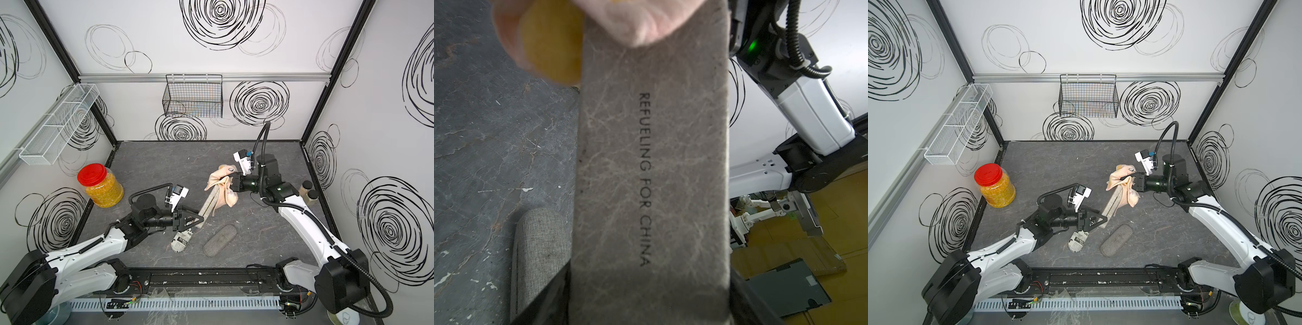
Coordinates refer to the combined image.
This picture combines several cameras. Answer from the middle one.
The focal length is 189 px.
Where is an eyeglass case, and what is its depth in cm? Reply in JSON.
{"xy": [651, 178], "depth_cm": 7.5}
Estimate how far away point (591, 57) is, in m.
0.077
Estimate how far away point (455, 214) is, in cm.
20.7
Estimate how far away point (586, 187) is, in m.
0.078
